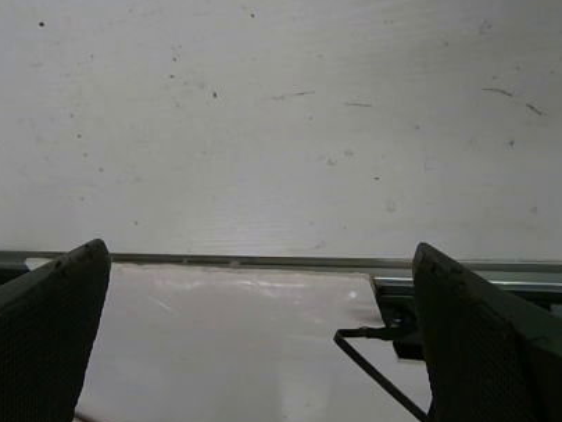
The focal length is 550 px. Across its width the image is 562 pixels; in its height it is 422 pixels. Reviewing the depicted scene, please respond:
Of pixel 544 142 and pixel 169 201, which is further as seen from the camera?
pixel 169 201

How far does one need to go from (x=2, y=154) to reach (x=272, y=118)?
0.28 meters

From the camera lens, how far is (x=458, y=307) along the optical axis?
4.29 inches

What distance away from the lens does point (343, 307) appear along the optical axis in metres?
0.48

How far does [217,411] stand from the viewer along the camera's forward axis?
780 mm

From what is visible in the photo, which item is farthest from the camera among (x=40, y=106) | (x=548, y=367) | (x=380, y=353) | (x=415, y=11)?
(x=380, y=353)

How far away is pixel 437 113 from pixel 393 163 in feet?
0.16

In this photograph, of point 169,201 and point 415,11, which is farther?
point 169,201

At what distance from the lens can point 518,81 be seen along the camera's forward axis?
11.32 inches

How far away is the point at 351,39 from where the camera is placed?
301 mm

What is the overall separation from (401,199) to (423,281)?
0.24m

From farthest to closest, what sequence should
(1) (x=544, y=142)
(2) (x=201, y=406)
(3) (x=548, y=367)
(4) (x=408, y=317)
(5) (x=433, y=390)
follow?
1. (2) (x=201, y=406)
2. (4) (x=408, y=317)
3. (1) (x=544, y=142)
4. (5) (x=433, y=390)
5. (3) (x=548, y=367)

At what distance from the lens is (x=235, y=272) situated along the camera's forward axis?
50.2 centimetres

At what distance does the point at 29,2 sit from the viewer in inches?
13.93

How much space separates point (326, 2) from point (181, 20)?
94 mm

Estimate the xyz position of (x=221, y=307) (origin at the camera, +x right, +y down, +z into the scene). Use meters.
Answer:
(-0.061, 0.097, 0.556)

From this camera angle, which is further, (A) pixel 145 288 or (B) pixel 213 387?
(B) pixel 213 387

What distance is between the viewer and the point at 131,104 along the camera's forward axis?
39.4 centimetres

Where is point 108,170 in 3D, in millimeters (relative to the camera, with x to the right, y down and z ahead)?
(-145, -35, 457)

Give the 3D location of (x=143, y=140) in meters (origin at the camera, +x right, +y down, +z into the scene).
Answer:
(-0.106, -0.054, 0.417)

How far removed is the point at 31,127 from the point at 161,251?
0.16m

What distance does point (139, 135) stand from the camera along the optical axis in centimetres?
41.4

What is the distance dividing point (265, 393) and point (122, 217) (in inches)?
12.21
